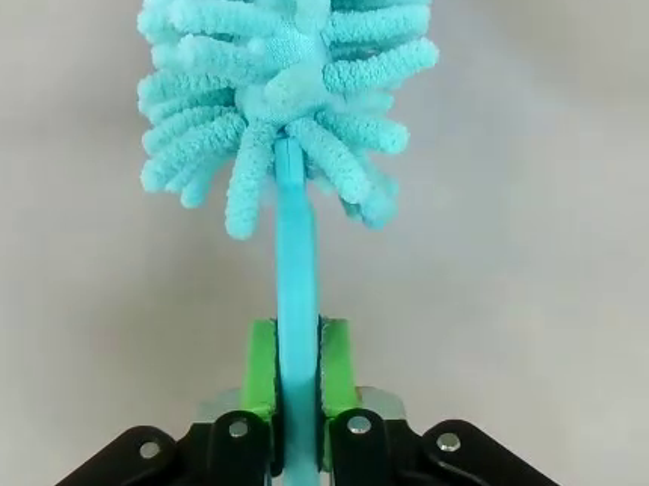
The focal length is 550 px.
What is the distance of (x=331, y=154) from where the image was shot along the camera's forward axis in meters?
0.122

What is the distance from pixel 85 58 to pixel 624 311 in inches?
11.11

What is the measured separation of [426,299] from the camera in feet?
0.787

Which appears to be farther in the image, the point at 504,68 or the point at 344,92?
the point at 504,68

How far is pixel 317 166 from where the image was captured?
12.6cm

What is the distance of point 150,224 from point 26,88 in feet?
0.264

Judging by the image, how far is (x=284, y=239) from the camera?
0.420ft

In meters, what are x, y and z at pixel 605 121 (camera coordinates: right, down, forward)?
(0.134, -0.056, 0.232)

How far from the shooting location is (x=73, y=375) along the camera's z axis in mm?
231

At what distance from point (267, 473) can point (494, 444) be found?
0.044m

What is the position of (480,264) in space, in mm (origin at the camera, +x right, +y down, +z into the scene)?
(70, 10, 239)

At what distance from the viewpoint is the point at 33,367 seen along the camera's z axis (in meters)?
0.228

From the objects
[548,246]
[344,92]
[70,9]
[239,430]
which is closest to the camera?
[239,430]

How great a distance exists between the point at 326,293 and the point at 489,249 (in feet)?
0.247

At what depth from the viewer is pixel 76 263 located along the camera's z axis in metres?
0.220

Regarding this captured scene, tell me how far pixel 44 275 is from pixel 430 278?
171 mm

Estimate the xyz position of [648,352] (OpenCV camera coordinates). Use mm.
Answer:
(178, 61, 261)

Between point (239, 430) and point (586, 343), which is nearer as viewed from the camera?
point (239, 430)

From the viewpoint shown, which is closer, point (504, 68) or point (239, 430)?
point (239, 430)

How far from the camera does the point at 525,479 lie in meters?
0.092

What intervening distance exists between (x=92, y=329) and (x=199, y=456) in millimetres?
150

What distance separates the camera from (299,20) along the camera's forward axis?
11.3 centimetres

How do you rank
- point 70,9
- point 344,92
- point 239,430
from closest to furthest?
point 239,430 < point 344,92 < point 70,9
